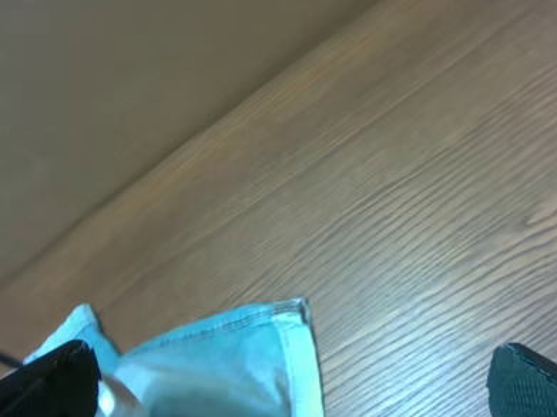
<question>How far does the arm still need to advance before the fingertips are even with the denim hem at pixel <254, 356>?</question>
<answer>11.9 inches.</answer>
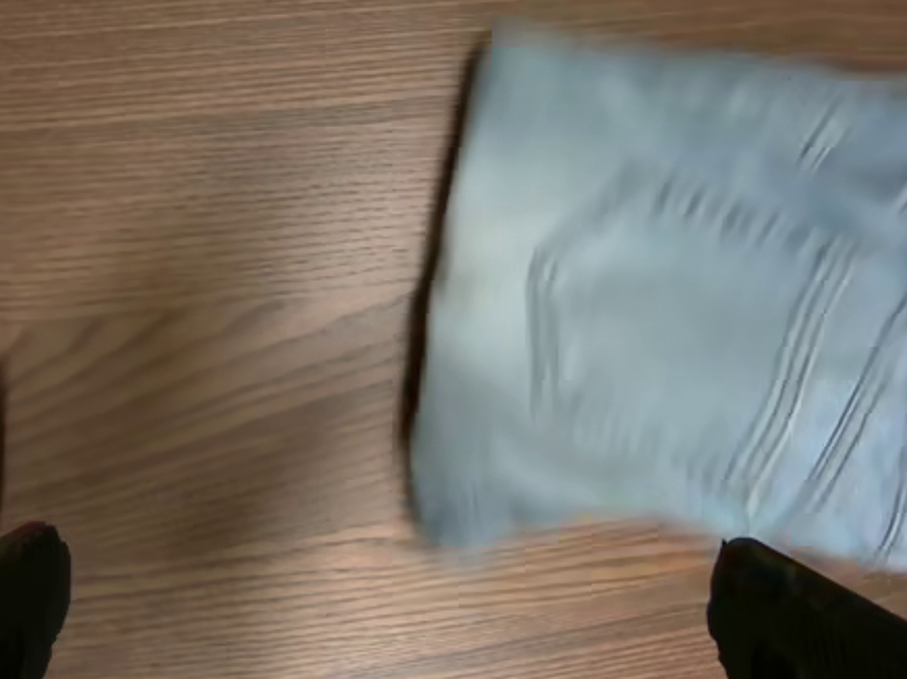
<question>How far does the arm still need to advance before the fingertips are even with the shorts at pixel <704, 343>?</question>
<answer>9.3 inches.</answer>
